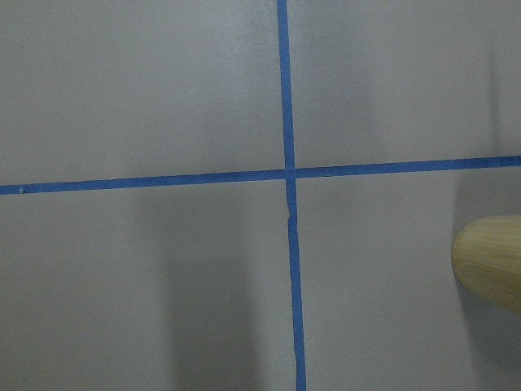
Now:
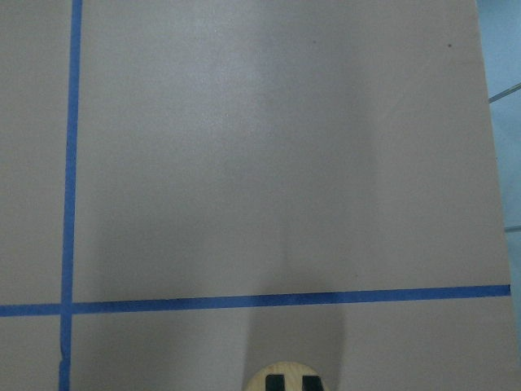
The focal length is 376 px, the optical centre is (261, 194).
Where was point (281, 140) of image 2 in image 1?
[482, 15]
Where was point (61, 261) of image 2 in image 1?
[283, 132]
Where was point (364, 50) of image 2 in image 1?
out of view
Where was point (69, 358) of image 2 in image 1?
[296, 214]
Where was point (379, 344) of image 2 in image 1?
out of view
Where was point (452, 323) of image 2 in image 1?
out of view
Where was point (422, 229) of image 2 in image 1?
out of view
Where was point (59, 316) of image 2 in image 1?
[284, 180]
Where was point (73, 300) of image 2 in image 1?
[296, 167]
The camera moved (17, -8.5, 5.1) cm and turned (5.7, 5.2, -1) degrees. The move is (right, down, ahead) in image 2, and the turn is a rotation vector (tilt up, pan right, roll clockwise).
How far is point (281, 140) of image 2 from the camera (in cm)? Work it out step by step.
Match in image 1: (482, 15)
Lens distortion: small
With the camera's turn undone = (482, 15) rotated by (-5.7, -5.2, 1) degrees = (433, 69)
Parallax in x = 433 - 281 = 152 px
Pixels from centre = 433 - 261 = 172 px
Depth = (focal length * move right - pixels from centre * move ahead) / parallax = (376 * 17 - 172 * 5.1) / 152 = (6392 - 877.2) / 152 = 5514.8 / 152 = 36.3 cm
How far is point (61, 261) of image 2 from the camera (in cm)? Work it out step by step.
Match in image 1: (283, 132)
Lens distortion: small
With the camera's turn undone = (283, 132) rotated by (-5.7, -5.2, 1) degrees = (250, 170)
Parallax in x = 250 - 61 = 189 px
Pixels from centre = 250 - 261 = -11 px
Depth = (focal length * move right - pixels from centre * move ahead) / parallax = (376 * 17 - (-11) * 5.1) / 189 = (6392 - (-56.1)) / 189 = 6448.1 / 189 = 34.1 cm
